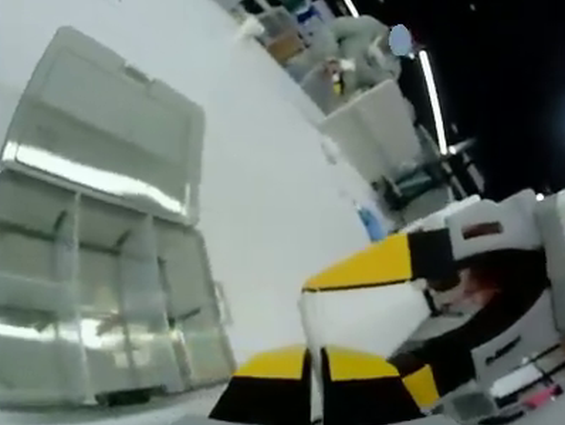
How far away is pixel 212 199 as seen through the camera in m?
0.353

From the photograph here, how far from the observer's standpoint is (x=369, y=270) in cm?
12.2

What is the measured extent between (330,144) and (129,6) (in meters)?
0.852

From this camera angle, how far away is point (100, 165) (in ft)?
0.592

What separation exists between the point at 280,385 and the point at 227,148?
0.408 metres

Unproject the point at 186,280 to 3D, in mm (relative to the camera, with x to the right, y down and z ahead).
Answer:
(-76, 53, 225)

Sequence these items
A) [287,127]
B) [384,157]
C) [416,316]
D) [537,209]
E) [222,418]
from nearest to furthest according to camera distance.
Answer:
[222,418], [537,209], [287,127], [416,316], [384,157]

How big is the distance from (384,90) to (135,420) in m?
1.205

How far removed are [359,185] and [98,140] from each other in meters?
1.329

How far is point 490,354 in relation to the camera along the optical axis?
10.9 centimetres

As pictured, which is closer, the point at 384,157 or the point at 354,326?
the point at 354,326

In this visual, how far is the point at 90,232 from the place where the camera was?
18.0 cm

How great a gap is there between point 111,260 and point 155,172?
7.7cm

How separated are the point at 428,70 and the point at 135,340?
4.952 metres

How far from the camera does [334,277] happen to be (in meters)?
0.124

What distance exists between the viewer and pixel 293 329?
35.4 cm

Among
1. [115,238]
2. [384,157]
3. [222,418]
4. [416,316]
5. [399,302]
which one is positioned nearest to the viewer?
[222,418]

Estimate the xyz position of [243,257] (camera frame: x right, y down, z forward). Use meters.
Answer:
(-0.046, 0.053, 0.348)

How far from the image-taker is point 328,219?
27.68 inches

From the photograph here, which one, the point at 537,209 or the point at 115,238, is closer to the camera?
the point at 537,209

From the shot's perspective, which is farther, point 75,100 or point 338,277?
point 75,100

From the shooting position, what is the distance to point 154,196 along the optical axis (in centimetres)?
21.9

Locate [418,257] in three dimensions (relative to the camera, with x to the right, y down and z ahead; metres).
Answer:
(0.059, 0.020, 0.121)
